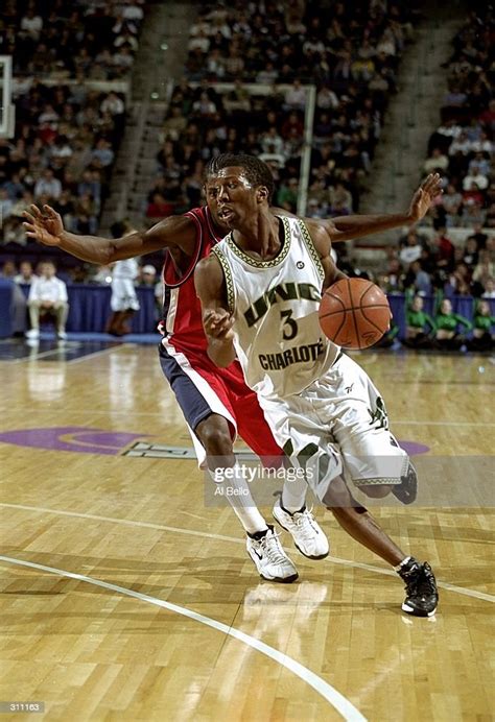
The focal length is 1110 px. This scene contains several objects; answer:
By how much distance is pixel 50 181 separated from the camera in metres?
21.0

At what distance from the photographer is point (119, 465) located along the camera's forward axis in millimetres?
7430

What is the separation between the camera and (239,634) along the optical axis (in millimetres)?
3957

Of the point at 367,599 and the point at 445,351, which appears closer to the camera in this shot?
the point at 367,599

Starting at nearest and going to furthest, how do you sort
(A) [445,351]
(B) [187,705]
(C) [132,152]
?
1. (B) [187,705]
2. (A) [445,351]
3. (C) [132,152]

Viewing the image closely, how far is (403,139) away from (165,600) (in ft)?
60.5

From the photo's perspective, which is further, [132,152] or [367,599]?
[132,152]

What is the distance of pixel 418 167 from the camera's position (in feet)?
69.8

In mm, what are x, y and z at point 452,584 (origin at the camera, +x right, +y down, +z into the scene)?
(863, 942, 4668)

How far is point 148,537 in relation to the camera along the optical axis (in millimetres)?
5461

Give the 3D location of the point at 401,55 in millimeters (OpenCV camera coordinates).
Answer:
(3189, -6324, 22984)

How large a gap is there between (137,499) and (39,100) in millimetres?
17371

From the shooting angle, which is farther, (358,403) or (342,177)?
(342,177)

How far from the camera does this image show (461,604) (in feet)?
14.3

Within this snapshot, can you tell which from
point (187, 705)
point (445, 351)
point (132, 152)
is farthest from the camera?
point (132, 152)

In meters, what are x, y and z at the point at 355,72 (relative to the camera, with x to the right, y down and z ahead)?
(2.15, -5.73, 22.05)

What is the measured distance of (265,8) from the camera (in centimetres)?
2378

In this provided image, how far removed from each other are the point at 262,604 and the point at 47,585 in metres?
0.90

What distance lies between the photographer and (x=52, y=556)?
505 cm

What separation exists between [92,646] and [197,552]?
56.2 inches

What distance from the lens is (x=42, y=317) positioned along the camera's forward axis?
1834cm

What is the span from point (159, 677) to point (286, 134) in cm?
1824

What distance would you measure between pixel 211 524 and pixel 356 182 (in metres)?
15.5
